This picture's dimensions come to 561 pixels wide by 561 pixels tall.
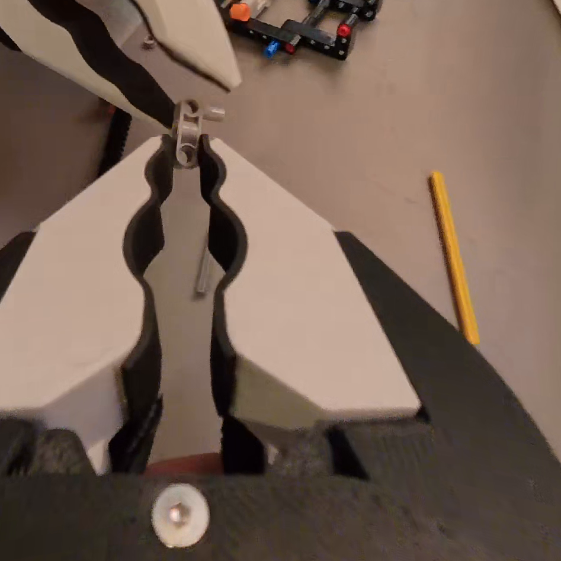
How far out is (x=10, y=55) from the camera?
0.24m

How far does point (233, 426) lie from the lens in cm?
19.1

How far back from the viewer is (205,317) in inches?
7.99

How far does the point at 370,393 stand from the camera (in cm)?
7.4

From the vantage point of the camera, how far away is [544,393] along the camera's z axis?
7.82 inches

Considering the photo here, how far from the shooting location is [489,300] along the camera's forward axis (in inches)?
8.18

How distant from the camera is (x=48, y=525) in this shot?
50 mm

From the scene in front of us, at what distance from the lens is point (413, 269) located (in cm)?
21.1

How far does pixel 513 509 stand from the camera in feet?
0.22
